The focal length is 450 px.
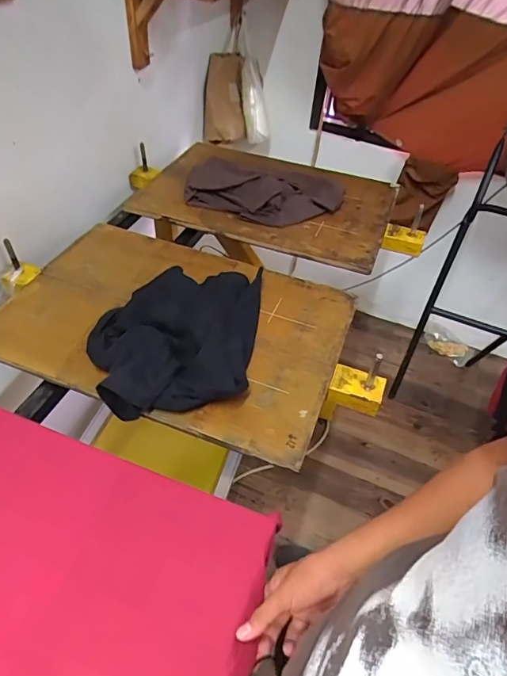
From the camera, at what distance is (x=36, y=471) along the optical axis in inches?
25.47

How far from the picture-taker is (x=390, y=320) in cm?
202.0

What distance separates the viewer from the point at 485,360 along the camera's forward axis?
6.382ft

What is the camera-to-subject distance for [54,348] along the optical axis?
77.9 centimetres

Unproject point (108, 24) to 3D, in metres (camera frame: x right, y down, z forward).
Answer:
(-0.306, -0.659, 0.955)

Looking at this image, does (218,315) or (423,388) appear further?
(423,388)

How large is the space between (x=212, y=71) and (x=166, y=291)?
2.944 ft

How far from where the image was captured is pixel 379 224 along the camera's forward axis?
1.072 meters

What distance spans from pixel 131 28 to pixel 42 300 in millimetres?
655

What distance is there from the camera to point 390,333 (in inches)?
79.36

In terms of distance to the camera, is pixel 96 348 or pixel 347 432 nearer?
pixel 96 348

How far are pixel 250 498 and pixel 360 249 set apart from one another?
876 mm

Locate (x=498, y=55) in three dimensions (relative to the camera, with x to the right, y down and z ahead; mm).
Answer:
(717, -826, 1314)

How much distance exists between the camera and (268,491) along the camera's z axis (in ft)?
4.853

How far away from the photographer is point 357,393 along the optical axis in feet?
2.498

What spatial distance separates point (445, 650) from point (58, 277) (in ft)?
2.831

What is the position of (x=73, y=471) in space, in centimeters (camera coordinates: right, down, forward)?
(-24.9, 18.4, 63.0)

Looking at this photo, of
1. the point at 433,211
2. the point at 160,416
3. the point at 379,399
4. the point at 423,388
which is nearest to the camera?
the point at 160,416

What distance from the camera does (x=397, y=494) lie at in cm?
151.7

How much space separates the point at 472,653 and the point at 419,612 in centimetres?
6.0

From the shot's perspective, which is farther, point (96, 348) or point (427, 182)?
point (427, 182)

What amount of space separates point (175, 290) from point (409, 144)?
4.711 ft

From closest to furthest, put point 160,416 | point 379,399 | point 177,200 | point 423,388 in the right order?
point 160,416
point 379,399
point 177,200
point 423,388
